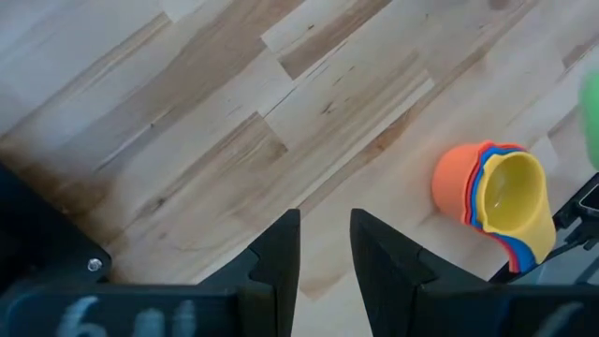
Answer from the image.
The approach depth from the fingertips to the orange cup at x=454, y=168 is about 6.5 in.
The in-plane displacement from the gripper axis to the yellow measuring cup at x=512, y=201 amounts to 7.4 in right and 2.7 in down.
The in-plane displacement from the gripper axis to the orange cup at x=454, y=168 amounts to 5.1 in right and 1.5 in down.
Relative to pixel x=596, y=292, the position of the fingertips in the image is higher.
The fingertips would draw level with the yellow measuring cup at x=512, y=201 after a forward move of 6.4 in.
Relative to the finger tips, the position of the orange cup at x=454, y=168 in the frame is higher.
